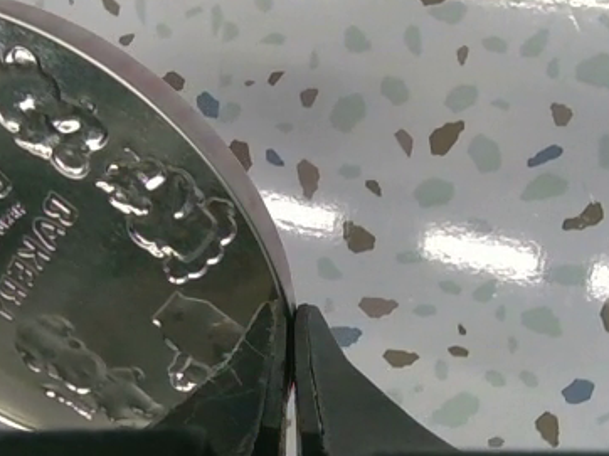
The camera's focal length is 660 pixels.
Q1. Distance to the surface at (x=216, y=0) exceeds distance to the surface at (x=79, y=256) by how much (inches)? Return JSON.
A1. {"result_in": 7.4}

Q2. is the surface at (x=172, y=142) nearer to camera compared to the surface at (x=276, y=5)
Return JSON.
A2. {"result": true}

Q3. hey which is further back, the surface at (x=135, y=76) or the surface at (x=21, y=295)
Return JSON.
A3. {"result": "surface at (x=21, y=295)"}

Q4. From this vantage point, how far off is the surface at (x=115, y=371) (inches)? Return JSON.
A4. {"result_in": 6.7}

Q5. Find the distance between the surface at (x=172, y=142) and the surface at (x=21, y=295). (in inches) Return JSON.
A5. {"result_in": 2.7}

